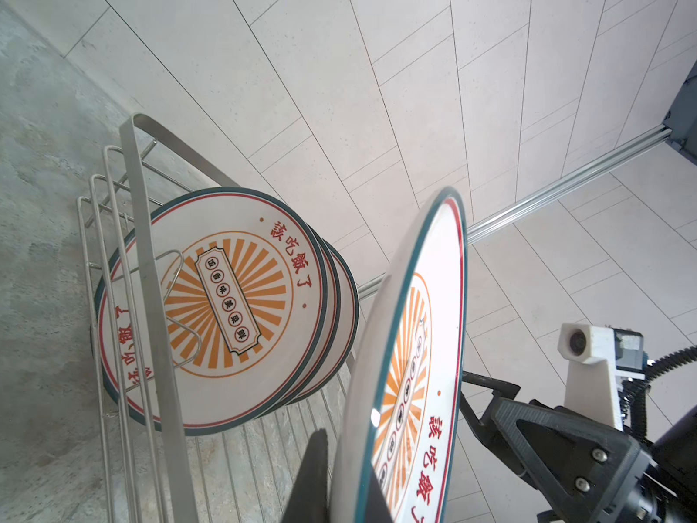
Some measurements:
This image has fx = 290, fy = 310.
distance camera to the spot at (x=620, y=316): 71.8cm
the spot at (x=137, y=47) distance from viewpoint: 37.4cm
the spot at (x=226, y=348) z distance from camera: 21.0cm
